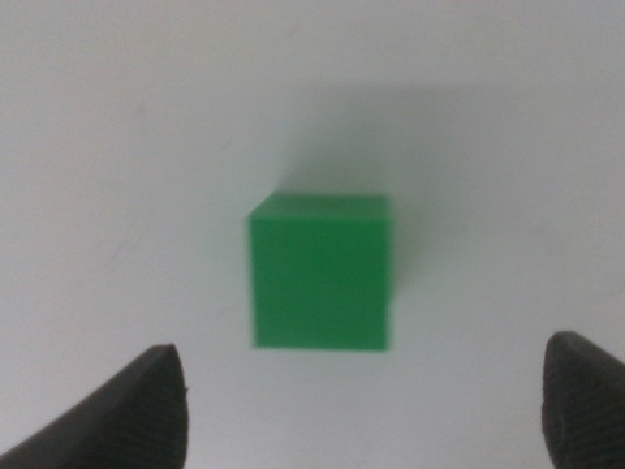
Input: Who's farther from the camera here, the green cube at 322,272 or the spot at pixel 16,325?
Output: That would be the spot at pixel 16,325.
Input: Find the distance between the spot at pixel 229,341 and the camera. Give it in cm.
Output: Its depth is about 26.6 cm.
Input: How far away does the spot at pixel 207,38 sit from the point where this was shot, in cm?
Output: Its depth is about 24.0 cm.
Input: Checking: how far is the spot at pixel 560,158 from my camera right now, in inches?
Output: Somewhere near 9.2 in.
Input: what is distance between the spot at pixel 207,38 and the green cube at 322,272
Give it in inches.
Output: Straight line: 4.3 in.
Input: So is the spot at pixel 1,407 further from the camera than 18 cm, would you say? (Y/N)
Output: Y
